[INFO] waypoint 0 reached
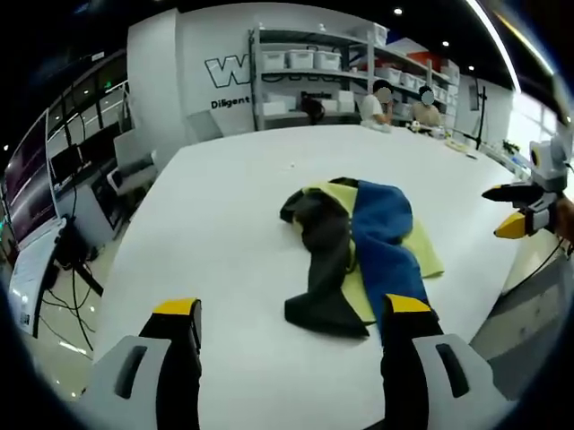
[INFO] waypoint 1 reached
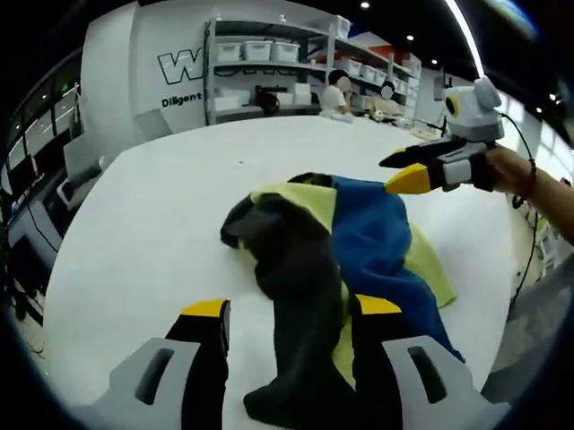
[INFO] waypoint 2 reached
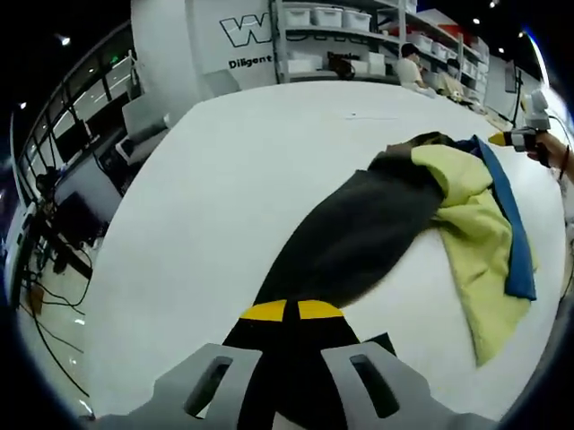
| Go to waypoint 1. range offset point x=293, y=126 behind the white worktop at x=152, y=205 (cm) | 48 |
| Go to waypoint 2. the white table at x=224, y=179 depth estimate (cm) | 24 |
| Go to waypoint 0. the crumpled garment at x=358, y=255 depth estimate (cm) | 25 |
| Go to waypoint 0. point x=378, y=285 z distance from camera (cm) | 22 |
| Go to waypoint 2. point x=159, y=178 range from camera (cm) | 27 |
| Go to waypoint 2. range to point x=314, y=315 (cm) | 8 |
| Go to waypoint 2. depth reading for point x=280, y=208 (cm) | 19 |
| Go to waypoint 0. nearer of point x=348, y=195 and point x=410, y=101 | point x=348, y=195 |
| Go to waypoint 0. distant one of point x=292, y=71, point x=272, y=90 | point x=272, y=90 |
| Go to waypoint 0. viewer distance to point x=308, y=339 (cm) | 18 |
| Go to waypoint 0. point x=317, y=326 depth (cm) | 18 |
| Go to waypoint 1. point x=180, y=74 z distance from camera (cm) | 156 |
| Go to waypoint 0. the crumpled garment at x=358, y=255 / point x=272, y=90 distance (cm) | 269 |
